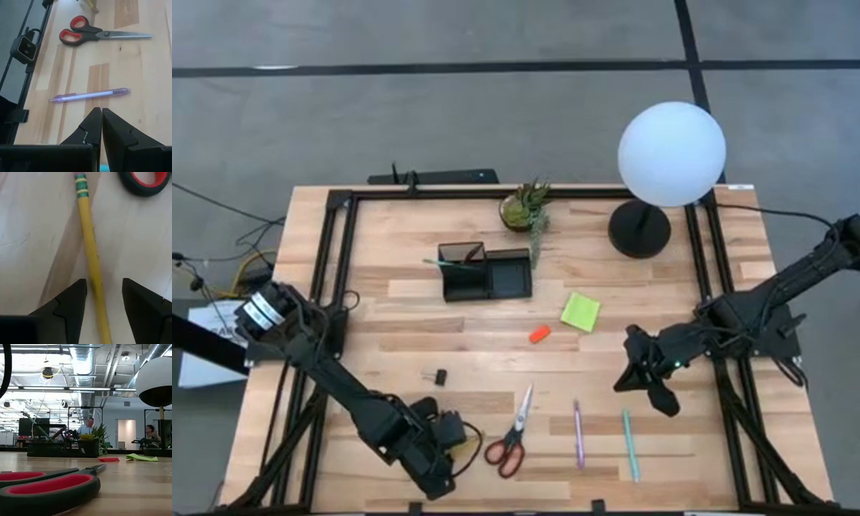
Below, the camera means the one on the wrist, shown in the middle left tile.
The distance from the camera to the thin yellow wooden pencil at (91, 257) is 89 mm.
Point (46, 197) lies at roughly 84 mm from the camera.
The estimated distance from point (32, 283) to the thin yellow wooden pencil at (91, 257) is 35 mm.
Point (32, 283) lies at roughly 86 mm from the camera.
